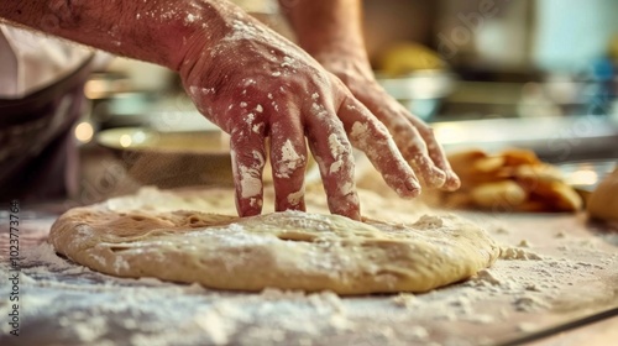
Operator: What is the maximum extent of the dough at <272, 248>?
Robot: Around 34.0 centimetres, longest side.
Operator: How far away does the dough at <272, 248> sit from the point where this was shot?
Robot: Roughly 85.9 centimetres.
